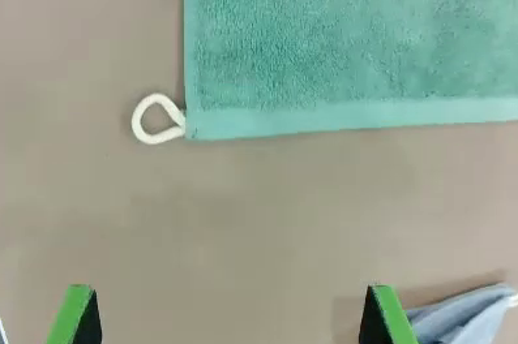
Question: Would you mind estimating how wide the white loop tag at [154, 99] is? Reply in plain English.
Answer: It's about 2.7 cm across.

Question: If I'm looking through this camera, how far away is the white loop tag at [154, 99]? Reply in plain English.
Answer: The white loop tag at [154, 99] sits about 25.4 cm away.

